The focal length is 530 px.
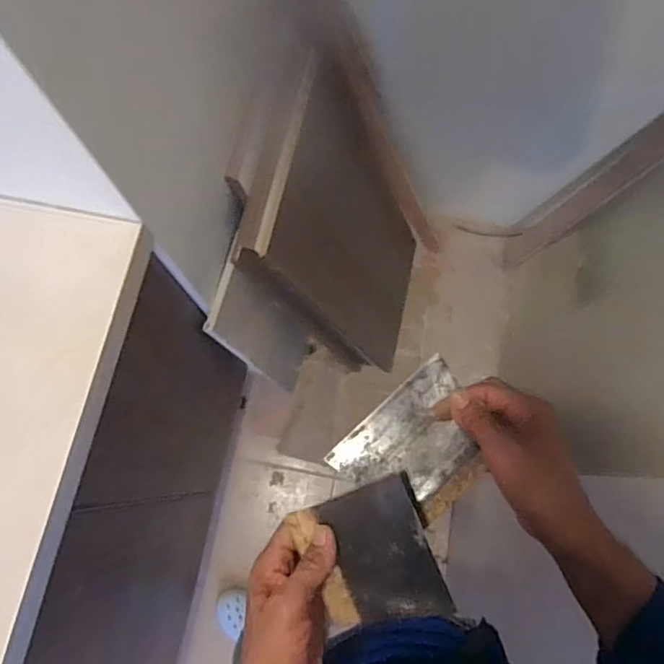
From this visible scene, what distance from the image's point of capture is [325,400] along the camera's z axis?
4.661 ft

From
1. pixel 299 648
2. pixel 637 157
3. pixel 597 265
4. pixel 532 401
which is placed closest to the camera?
pixel 299 648

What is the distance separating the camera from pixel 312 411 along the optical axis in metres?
1.402

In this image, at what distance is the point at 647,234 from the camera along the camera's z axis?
122.7 centimetres

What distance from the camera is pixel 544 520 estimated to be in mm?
391

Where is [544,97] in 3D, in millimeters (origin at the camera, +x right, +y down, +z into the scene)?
(533, -589, 1323)

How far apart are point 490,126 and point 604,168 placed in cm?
32.3

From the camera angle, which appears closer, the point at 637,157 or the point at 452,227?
the point at 637,157

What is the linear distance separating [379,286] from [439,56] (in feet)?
2.087

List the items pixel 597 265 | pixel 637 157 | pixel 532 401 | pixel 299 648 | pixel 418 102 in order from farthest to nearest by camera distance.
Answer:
pixel 418 102 > pixel 597 265 > pixel 637 157 > pixel 532 401 > pixel 299 648

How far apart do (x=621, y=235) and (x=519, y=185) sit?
0.990 feet

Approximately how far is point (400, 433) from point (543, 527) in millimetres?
131

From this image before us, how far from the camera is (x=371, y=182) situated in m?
1.434

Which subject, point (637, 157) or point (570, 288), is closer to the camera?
point (637, 157)

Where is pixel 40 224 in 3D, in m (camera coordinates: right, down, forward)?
(-0.338, -0.124, 0.611)

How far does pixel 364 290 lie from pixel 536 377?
0.556m

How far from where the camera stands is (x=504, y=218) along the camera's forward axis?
4.955ft

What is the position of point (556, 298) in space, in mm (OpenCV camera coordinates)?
(627, -94, 1472)

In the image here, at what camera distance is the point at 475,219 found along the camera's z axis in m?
1.550

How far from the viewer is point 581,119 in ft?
4.199

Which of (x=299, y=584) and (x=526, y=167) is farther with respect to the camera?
(x=526, y=167)

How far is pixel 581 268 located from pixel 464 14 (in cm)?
72.4

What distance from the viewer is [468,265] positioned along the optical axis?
1586mm
